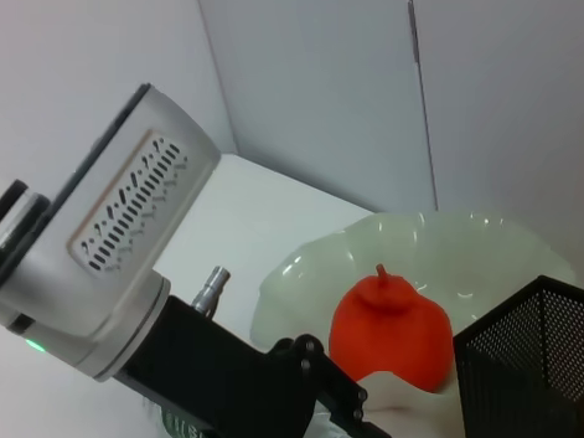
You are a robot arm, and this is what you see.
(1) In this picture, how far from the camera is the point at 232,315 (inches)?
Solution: The point at 232,315 lies at roughly 24.9 inches from the camera.
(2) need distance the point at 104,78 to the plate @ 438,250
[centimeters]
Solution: The estimated distance from the plate @ 438,250 to the point at 104,78 is 47.8 centimeters.
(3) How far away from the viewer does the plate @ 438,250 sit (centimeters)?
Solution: Relative to the camera, the plate @ 438,250 sits at a depth of 59.3 centimeters.
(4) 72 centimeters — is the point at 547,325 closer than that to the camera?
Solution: Yes.
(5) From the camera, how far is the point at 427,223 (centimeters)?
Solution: The estimated depth of the point at 427,223 from the camera is 59.8 centimeters.
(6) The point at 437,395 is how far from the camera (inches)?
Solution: The distance between the lens and the point at 437,395 is 17.8 inches.
